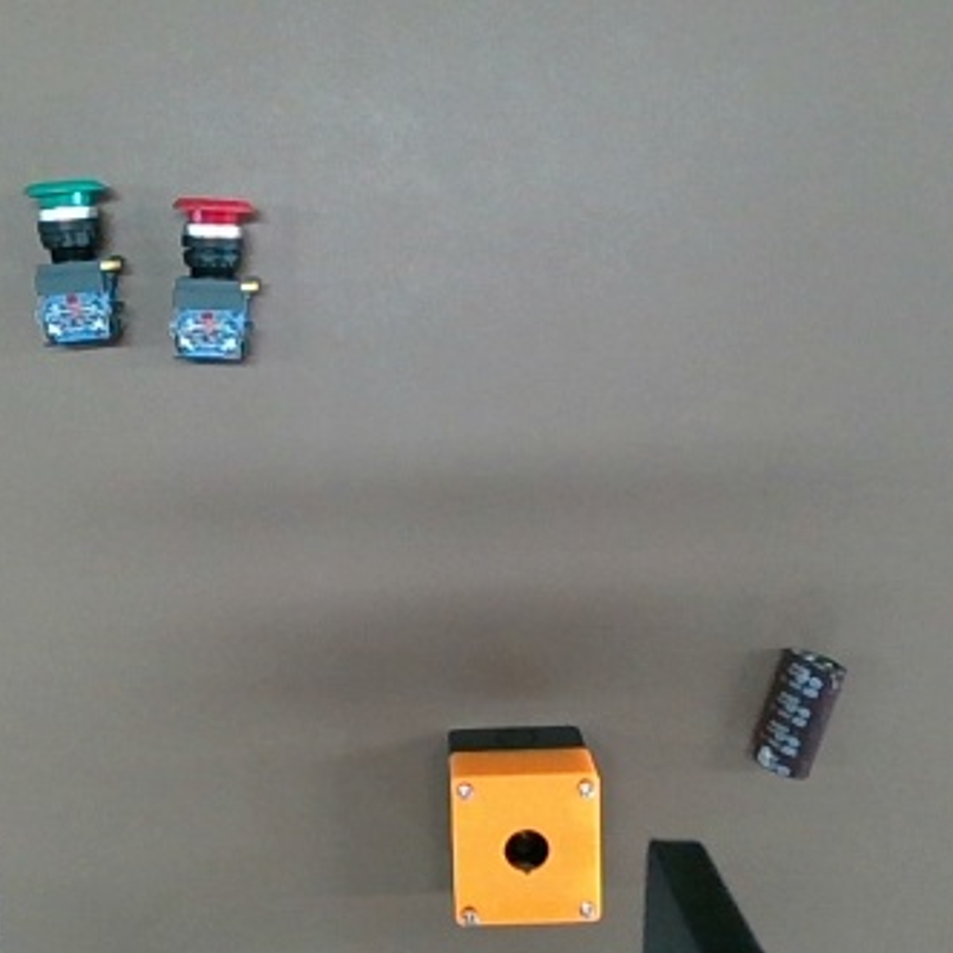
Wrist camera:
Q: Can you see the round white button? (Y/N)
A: N
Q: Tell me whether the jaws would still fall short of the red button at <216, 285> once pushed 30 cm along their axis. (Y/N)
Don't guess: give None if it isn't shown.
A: Y
